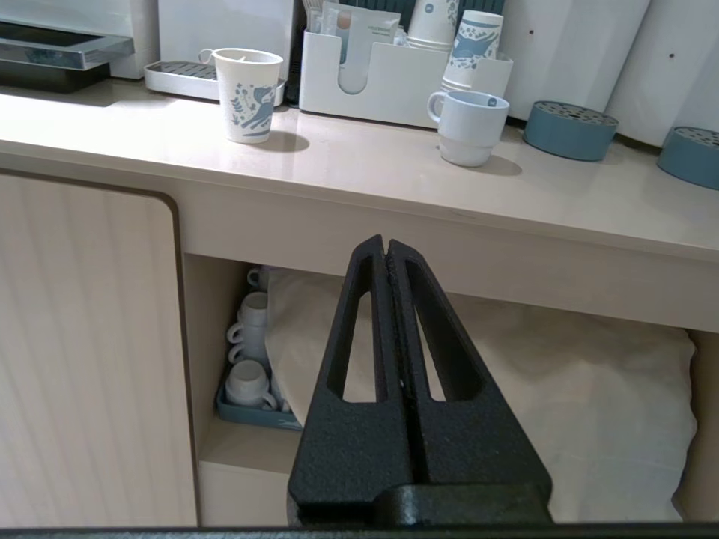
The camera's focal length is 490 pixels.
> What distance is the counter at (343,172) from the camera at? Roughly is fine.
52 cm
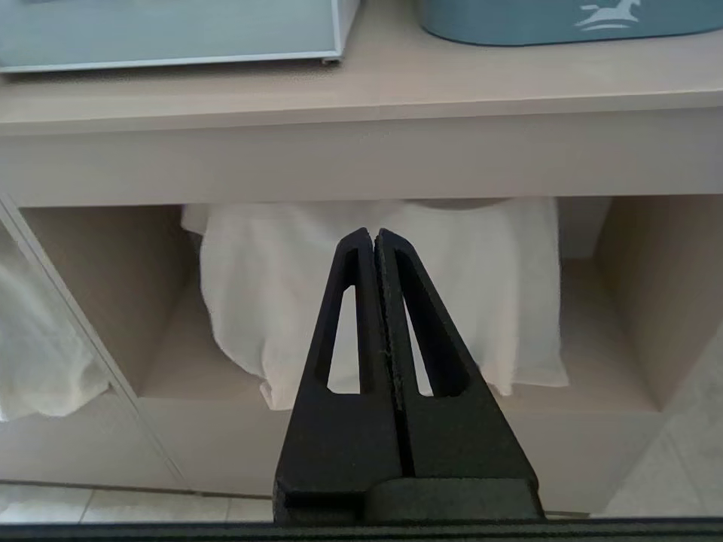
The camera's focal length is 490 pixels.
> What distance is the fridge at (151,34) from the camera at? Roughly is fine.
46 cm
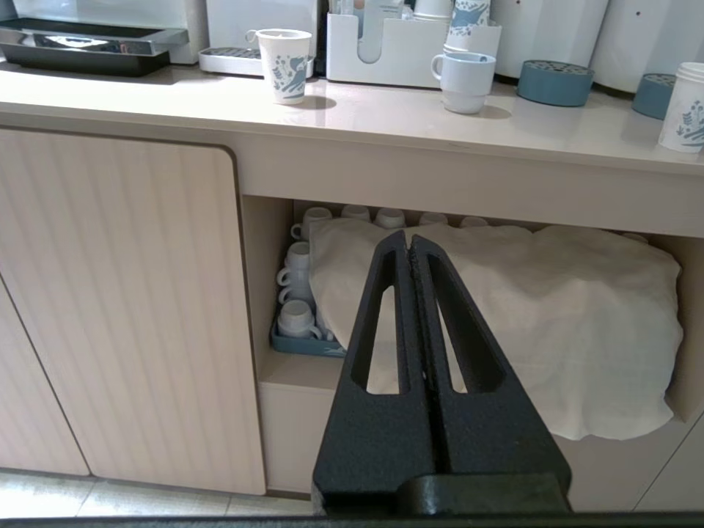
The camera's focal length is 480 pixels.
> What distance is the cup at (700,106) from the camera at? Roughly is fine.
58 cm
